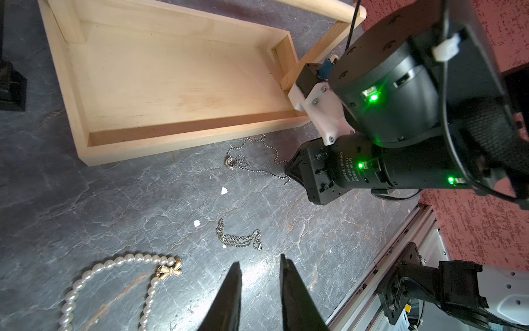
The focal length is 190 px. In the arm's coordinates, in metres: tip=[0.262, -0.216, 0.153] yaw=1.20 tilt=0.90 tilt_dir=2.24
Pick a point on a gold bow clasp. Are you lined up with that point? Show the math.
Gold bow clasp: at (164, 271)
Going straight down, the gripper lands at: (194, 243)
Offset right in the picture ≈ -0.029 m
Offset up in the picture ≈ -0.022 m
Picture right, in the arm's axes = (cos(yaw), sin(yaw)) = (cos(1.20), sin(1.20)) = (0.362, 0.932)
Picture up, in the arm's axes = (-sin(yaw), cos(yaw)) = (-0.932, 0.362)
Move = offset right · picture right + offset up · picture up = -0.029 · (0.362, 0.932) + (-0.022) · (-0.932, 0.362) = (0.010, -0.035) m
New position = tip + move = (0.262, -0.216) + (0.010, -0.035) = (0.272, -0.251) m
Length of the move = √(0.010² + (-0.035)²) = 0.036 m
Lined up (within 0.02 m)? 0.036 ≥ 0.02, so no
